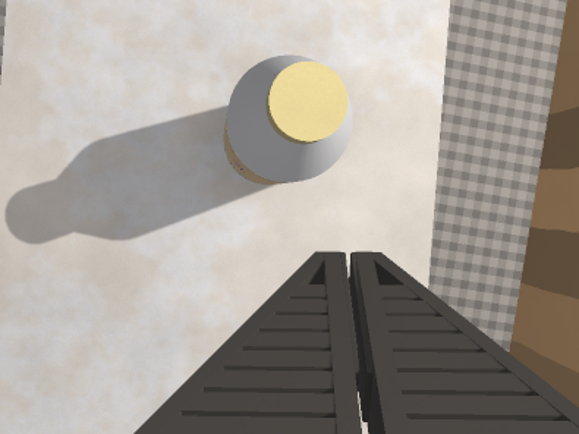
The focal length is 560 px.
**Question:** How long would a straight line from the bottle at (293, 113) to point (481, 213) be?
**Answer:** 230 mm.

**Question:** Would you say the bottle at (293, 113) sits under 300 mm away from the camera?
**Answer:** Yes.

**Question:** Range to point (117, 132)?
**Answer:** 360 mm.

